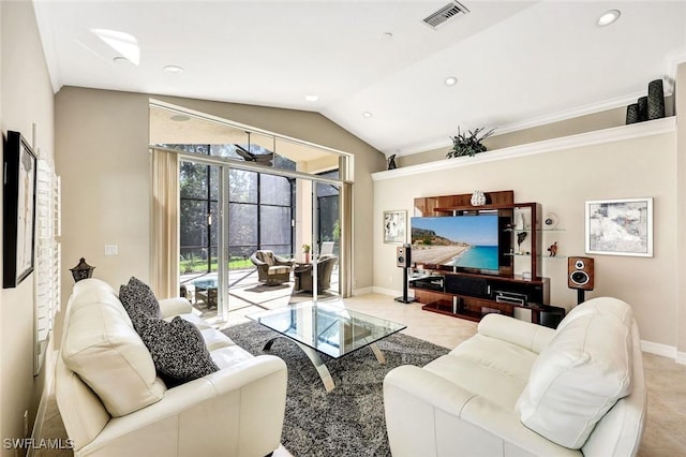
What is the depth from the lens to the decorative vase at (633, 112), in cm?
342.6
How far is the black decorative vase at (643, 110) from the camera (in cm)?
339.5
